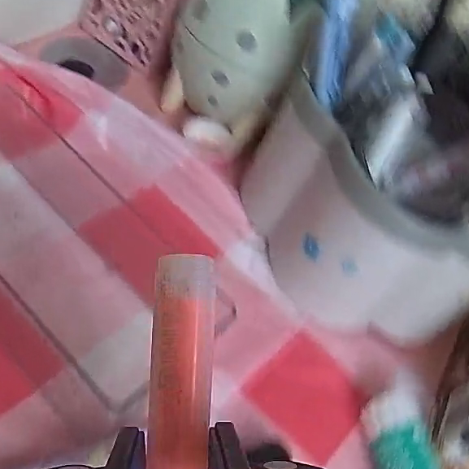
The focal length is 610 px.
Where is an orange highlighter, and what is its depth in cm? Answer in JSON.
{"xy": [175, 396], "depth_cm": 12.9}
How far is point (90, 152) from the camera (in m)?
0.33
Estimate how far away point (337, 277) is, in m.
0.29
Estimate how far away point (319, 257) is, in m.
0.29
